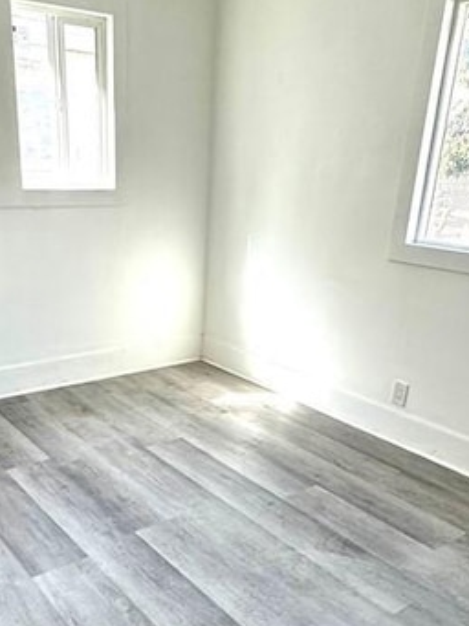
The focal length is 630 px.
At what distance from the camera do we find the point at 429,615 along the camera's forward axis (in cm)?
201

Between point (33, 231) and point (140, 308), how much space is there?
893 millimetres

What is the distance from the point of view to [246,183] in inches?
162

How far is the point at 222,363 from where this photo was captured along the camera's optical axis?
442 centimetres

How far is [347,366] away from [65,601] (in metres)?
2.14

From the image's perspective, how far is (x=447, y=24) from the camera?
310cm

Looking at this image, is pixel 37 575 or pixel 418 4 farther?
pixel 418 4

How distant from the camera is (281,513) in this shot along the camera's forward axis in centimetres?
256

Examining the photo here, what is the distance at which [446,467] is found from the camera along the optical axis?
10.1ft

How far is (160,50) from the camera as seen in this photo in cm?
396

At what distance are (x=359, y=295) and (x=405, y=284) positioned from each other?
29cm

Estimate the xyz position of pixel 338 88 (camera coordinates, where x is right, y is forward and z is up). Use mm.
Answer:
(509, 3541, 1094)

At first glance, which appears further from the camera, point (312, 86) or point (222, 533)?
point (312, 86)

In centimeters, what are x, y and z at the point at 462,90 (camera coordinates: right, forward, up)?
(100, 313, 94)

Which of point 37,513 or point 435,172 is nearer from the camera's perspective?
point 37,513

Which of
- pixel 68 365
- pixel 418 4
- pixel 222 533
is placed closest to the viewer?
pixel 222 533

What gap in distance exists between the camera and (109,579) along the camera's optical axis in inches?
80.6

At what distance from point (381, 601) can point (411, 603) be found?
10 cm

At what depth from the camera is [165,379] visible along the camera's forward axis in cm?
411

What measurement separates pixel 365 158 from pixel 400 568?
207 centimetres

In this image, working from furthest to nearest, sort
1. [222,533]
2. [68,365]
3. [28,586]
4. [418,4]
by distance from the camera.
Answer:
[68,365], [418,4], [222,533], [28,586]

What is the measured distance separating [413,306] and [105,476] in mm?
1734

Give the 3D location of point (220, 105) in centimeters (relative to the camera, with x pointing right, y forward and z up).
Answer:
(-11, 423, 123)
